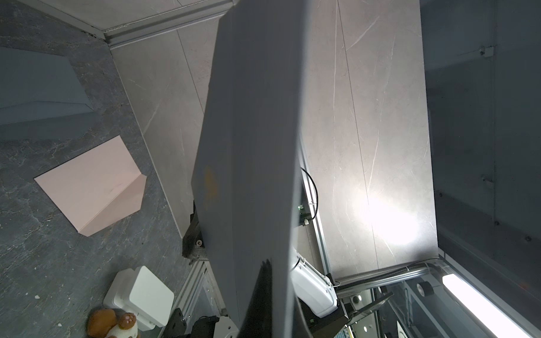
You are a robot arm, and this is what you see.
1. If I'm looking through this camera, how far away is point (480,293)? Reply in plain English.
From where the picture was taken, point (480,293) is about 0.633 m away.
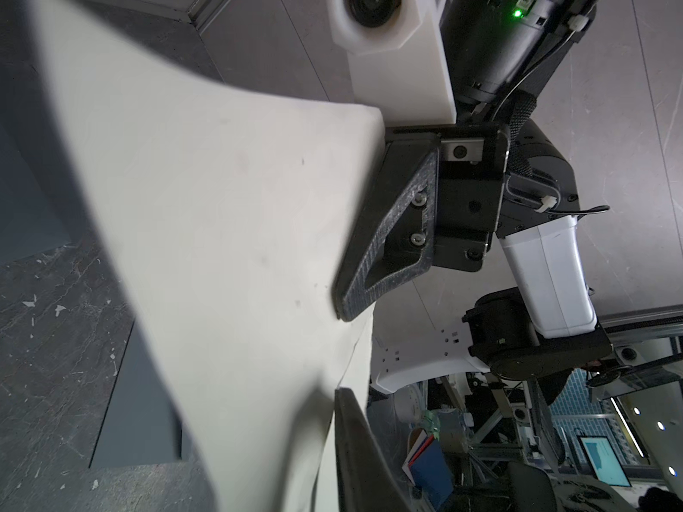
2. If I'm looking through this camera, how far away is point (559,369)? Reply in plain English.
From where the picture was taken, point (559,369) is about 0.373 m away.
